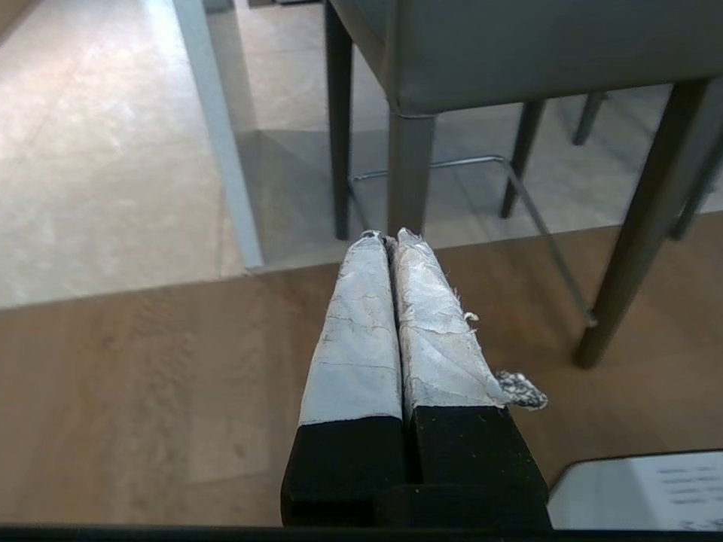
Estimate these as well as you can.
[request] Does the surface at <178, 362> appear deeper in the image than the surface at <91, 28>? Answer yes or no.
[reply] No.
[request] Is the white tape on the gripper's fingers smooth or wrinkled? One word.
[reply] Wrinkled
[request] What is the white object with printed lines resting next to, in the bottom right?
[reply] It is next to the black base of the gripper's fingers.
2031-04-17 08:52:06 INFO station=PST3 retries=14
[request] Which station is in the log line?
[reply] The station in the log line is PST3.
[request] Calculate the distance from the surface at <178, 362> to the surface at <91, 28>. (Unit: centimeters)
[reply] 204 cm.
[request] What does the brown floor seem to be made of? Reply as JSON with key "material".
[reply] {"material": "wood"}
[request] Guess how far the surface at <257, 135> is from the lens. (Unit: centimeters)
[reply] 147 cm.
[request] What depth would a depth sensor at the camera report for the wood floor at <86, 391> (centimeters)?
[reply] 86 cm.
